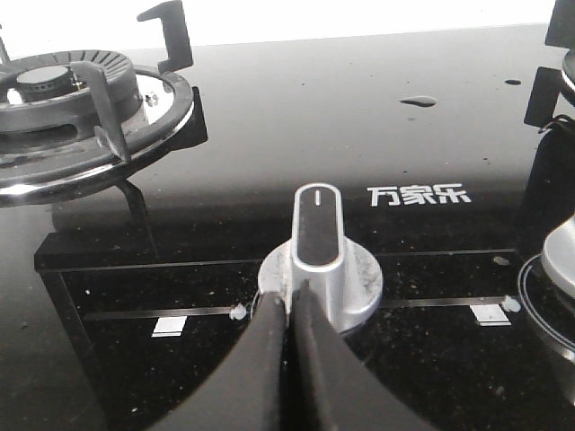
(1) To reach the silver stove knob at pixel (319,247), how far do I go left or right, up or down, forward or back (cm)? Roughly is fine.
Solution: right by 1 centimetre, up by 1 centimetre, forward by 2 centimetres
